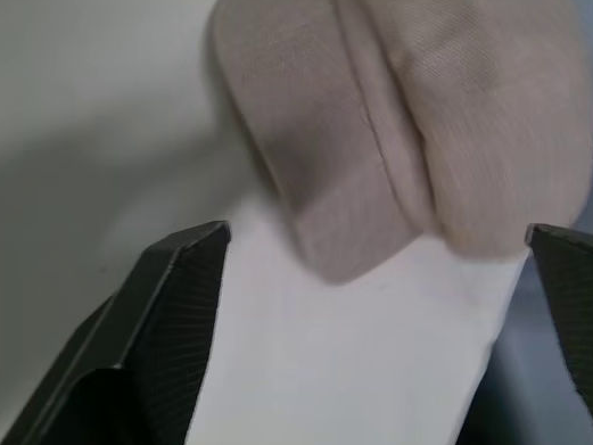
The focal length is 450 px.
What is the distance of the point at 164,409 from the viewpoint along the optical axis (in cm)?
6.9

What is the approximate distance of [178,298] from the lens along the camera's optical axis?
0.073 m

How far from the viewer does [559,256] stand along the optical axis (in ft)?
0.298

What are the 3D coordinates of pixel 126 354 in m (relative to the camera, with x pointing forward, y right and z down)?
(0.060, -0.022, 0.017)

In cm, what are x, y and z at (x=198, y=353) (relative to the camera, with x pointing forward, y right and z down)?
(8.2, -1.8, 2.3)

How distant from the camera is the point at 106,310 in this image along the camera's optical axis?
66 mm

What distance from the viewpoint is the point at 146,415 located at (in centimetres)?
6.4

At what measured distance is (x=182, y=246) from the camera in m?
0.078

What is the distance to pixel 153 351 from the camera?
65 mm

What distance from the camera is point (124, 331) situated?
0.205 ft

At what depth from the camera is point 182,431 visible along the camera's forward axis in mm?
74

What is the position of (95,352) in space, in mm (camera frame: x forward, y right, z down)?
(61, -27, 17)
